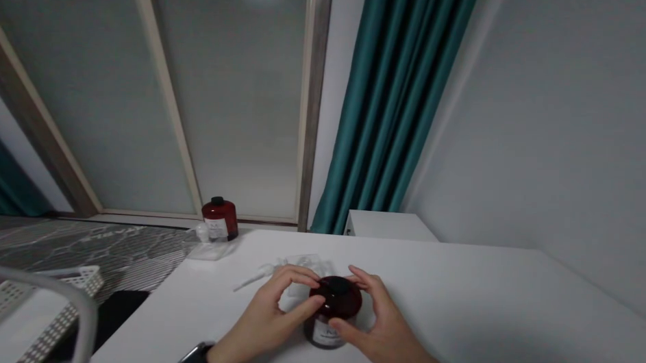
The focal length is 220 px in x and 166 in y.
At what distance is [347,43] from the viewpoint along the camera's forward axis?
102.0 centimetres

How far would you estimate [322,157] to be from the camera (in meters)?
1.255

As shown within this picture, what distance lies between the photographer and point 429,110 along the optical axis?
1026 mm

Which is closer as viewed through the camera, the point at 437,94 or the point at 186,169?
the point at 437,94

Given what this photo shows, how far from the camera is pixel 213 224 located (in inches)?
19.42

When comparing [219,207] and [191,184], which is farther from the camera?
[191,184]

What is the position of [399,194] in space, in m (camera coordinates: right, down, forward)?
(0.455, 0.104, 1.299)

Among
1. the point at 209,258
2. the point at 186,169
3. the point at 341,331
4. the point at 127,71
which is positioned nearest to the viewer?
the point at 341,331

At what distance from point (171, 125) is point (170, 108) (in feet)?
0.429

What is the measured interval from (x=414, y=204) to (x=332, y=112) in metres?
0.872

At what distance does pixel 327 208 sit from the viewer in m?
1.379

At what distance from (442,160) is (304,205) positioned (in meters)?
0.934

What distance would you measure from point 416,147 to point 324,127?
501 mm

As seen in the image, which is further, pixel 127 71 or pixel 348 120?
pixel 127 71

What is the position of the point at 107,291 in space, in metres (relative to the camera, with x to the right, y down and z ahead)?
(-0.583, 0.397, 0.552)

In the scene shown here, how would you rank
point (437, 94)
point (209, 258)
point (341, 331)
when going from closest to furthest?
point (341, 331), point (209, 258), point (437, 94)

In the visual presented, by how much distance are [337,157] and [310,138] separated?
8.75 inches

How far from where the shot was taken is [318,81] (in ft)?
3.547

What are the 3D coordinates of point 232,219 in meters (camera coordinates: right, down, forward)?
(-0.224, 0.127, 0.521)

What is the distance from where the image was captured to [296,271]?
0.936 feet

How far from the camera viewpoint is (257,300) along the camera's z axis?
0.254m

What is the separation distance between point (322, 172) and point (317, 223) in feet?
1.682

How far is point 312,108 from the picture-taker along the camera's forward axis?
116.2 cm
